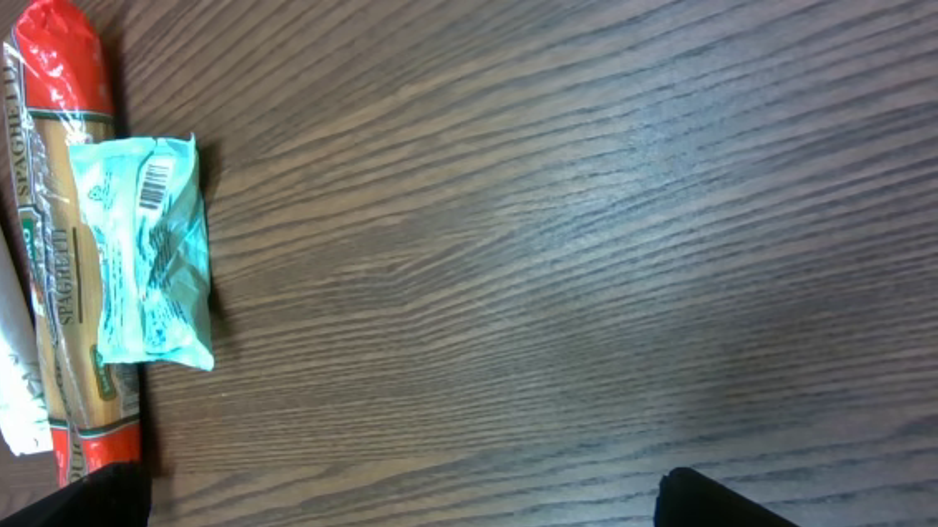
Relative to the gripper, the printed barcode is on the left.
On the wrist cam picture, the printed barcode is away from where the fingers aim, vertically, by 1.6 cm up.
